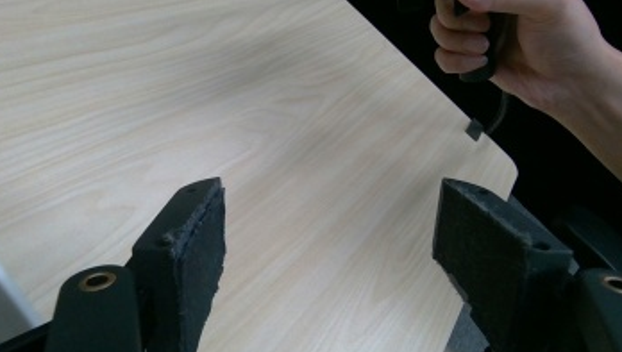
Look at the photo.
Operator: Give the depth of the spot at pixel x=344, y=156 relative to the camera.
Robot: Around 38.3 centimetres.
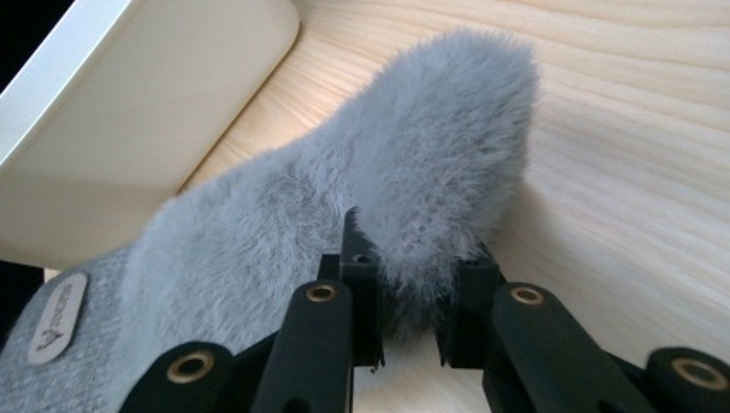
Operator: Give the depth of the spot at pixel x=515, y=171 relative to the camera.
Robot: Around 8.5 centimetres.
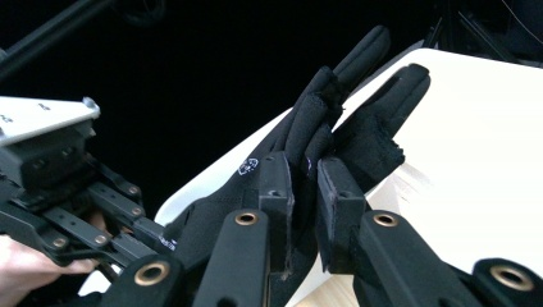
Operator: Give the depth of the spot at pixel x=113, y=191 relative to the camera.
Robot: Around 21.9 centimetres.
